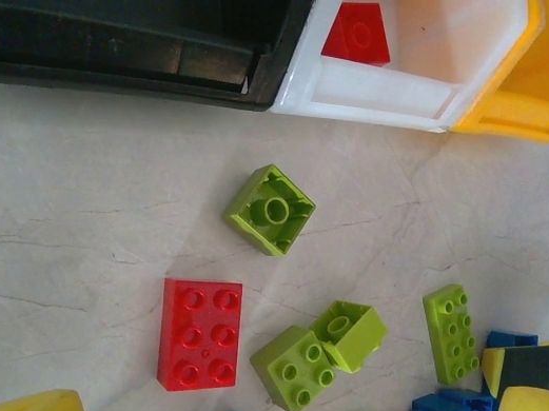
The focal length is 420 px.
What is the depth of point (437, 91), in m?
0.223
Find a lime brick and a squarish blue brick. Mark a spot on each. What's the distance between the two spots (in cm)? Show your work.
Lime brick: at (294, 369), depth ≈ 20.3 cm
Squarish blue brick: at (481, 405), depth ≈ 27.8 cm
Difference across the image ≈ 13.6 cm
Depth difference = 27.8 − 20.3 = 7.5 cm
Total distance = √(difference across the image² + depth difference²) = √(13.6² + 7.5²) = 15.5 cm
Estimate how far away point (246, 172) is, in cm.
21.4
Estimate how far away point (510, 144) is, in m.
0.333
